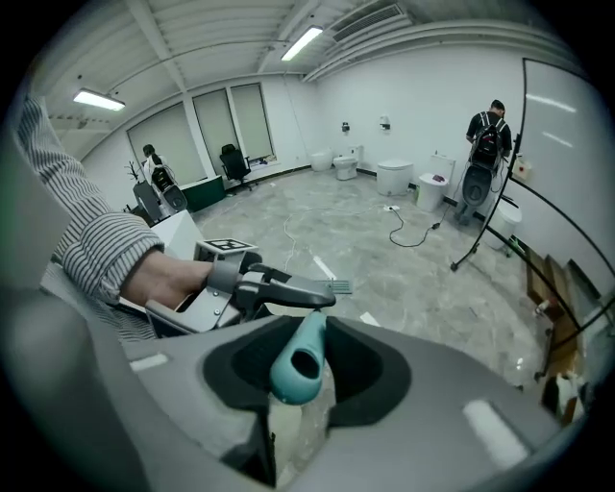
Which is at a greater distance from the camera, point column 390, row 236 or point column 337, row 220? point column 337, row 220
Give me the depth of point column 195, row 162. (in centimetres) 272
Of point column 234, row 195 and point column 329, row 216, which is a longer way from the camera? point column 234, row 195
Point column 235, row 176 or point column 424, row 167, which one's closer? point column 424, row 167
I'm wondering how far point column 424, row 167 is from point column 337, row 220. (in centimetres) 193
